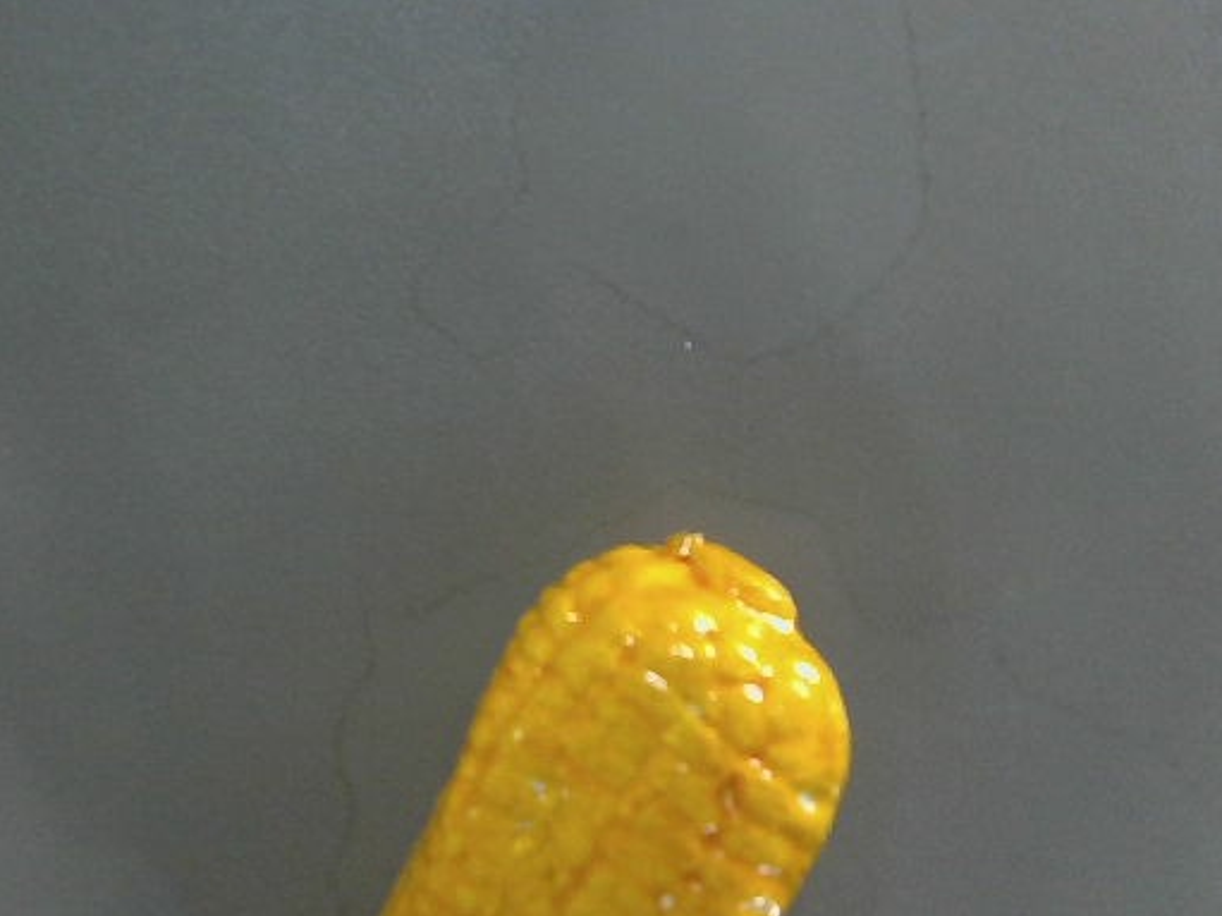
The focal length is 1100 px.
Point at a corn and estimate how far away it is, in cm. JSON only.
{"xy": [634, 819], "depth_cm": 12.7}
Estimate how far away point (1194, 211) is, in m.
0.17
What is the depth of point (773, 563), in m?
0.17
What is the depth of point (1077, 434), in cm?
17.0
